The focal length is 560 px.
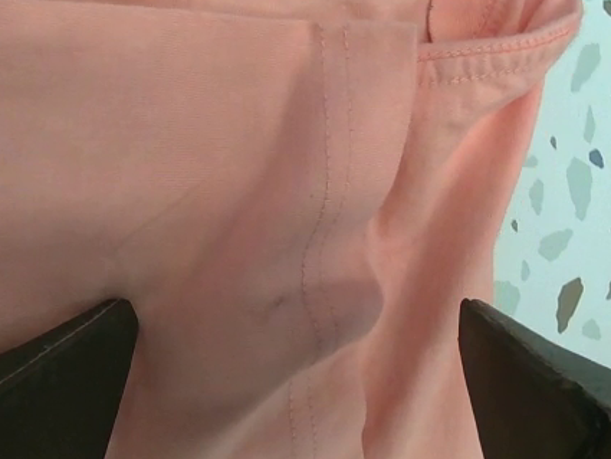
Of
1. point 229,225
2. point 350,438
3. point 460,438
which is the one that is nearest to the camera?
point 229,225

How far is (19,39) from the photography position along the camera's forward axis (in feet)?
0.384

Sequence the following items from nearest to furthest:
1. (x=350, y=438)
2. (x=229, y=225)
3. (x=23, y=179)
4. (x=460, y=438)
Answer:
(x=23, y=179) < (x=229, y=225) < (x=350, y=438) < (x=460, y=438)

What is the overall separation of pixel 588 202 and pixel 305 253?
5.93 inches

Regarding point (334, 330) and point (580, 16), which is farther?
point (580, 16)

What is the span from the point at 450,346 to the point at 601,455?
0.113 meters

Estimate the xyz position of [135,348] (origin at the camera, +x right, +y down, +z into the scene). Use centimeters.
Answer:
(-4.2, 3.0, 14.2)

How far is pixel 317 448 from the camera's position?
6.51 inches

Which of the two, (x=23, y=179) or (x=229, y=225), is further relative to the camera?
(x=229, y=225)

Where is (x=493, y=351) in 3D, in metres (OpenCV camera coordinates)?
(0.040, 0.026, 0.117)

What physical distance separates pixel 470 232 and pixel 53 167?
0.126 metres

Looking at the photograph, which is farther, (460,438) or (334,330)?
(460,438)

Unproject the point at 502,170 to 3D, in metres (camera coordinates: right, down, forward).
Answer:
(0.067, -0.020, 0.188)

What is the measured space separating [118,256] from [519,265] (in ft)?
0.517

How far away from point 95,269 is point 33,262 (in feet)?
0.044

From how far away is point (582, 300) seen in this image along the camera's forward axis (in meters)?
0.243

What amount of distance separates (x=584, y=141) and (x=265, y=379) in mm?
169

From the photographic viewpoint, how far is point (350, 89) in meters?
0.149

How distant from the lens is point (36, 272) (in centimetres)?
12.6

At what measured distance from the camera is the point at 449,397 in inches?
7.74

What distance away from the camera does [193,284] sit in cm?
14.3

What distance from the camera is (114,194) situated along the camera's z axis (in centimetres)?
12.8

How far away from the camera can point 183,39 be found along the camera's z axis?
132 mm
